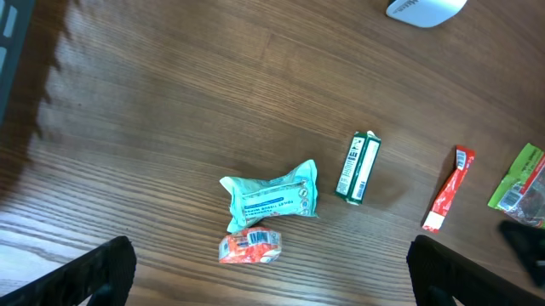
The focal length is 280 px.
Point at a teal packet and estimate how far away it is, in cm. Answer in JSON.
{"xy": [283, 195], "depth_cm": 33.6}
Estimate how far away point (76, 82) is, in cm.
30.1
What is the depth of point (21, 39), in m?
0.278
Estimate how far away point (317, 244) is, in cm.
40.6
